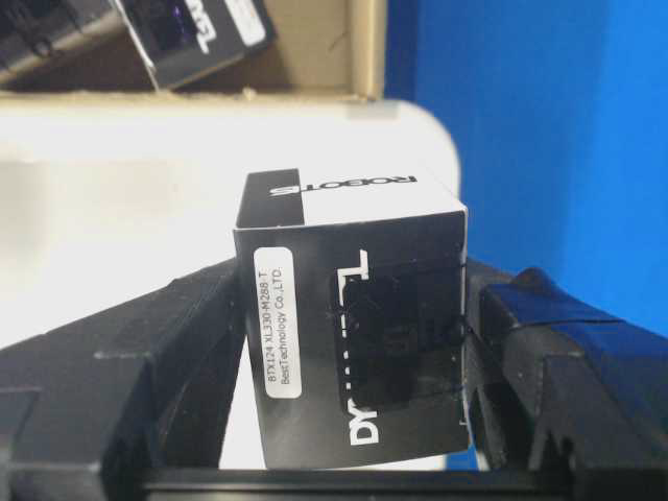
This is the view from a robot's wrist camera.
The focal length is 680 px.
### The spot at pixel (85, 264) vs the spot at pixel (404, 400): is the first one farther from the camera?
yes

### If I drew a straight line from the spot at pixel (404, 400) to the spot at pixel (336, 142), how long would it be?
6.2 inches

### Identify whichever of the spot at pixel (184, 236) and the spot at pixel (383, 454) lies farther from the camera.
the spot at pixel (184, 236)

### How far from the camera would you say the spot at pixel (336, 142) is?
10.9 inches

